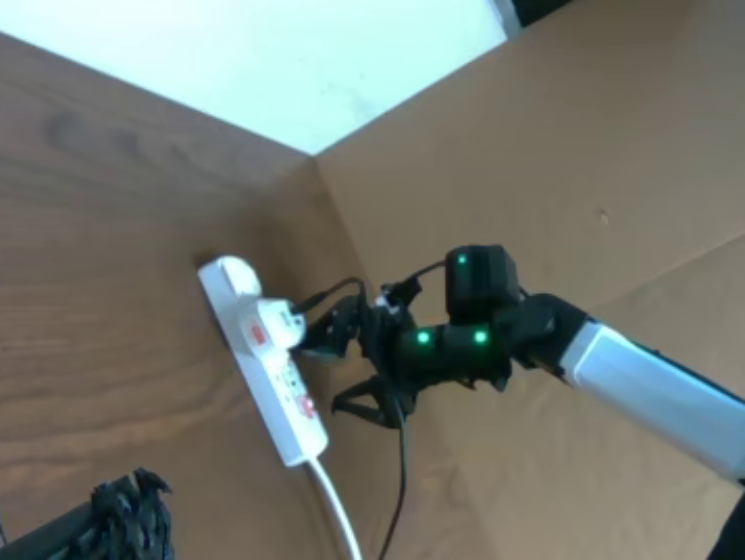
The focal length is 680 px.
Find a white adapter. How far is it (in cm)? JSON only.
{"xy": [263, 327], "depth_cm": 60.9}
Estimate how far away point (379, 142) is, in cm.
105.3
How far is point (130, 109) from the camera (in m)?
0.664
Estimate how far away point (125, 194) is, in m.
0.593
